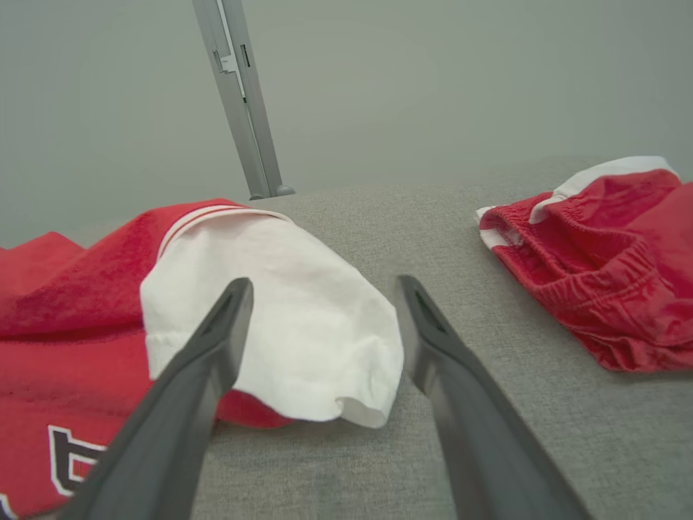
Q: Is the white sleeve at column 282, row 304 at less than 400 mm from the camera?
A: Yes.
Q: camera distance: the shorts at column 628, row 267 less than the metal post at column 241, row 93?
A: Yes.
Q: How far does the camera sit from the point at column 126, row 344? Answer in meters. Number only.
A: 0.180
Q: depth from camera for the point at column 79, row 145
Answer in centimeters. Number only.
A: 62.5
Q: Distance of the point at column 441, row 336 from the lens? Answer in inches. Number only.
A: 3.4
